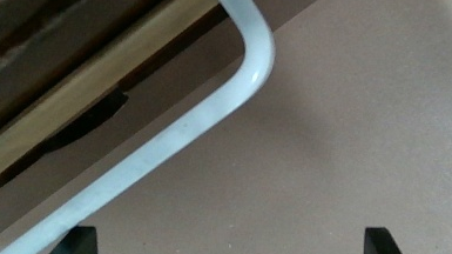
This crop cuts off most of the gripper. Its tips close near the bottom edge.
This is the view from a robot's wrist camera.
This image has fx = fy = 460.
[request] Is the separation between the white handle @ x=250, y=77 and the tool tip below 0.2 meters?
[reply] Yes
